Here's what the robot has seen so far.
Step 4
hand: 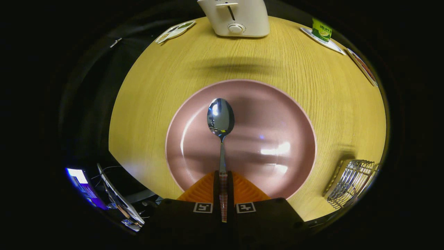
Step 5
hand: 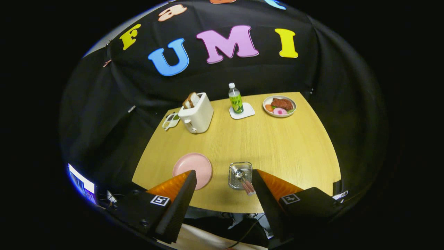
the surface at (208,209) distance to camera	32.8 cm.
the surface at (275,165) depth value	39.1 cm.
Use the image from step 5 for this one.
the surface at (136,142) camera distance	91.2 cm.
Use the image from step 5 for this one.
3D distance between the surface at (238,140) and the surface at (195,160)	23.0 cm.
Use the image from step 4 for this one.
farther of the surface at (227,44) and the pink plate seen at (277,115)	The surface at (227,44).
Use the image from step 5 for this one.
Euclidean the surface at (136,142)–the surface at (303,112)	143.9 cm.
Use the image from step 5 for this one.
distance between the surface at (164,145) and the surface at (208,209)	51.4 cm.
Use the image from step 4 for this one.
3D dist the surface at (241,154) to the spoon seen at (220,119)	6.2 cm.
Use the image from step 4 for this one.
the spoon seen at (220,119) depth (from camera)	15.6 cm.
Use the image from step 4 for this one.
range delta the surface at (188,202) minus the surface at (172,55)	-15.0 cm.
